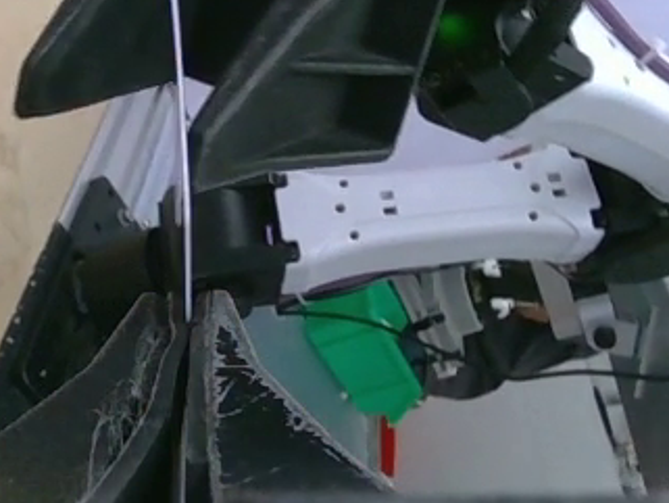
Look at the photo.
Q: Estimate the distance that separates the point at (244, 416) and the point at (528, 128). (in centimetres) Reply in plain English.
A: Going straight from the point at (244, 416) to the point at (528, 128) covers 34.5 cm.
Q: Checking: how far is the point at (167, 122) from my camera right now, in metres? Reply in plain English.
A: The depth of the point at (167, 122) is 0.807 m.
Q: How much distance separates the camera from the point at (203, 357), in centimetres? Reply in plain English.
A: Looking through the camera, the point at (203, 357) is about 10.9 cm away.
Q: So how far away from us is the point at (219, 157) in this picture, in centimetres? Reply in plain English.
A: The depth of the point at (219, 157) is 17.4 cm.
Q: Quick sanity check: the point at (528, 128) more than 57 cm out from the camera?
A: No.
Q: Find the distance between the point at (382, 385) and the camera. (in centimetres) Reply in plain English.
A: The z-distance from the camera to the point at (382, 385) is 106.4 cm.
